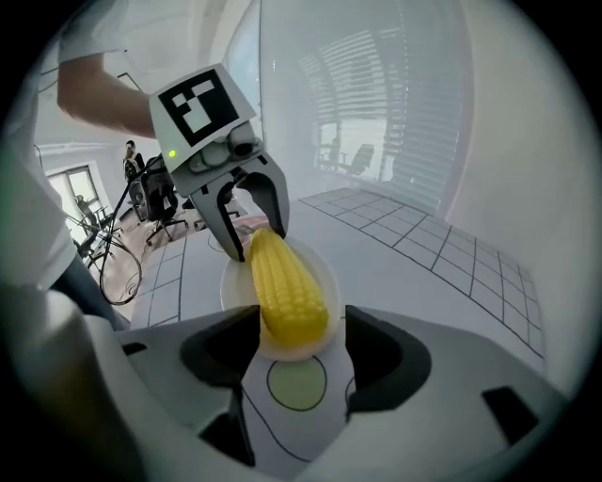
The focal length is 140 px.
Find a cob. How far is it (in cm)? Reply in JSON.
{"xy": [293, 309], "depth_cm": 8.6}
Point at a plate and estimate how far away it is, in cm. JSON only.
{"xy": [237, 288], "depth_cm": 14.3}
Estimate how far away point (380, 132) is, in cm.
31.9
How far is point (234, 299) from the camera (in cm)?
13.1
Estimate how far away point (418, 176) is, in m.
0.290
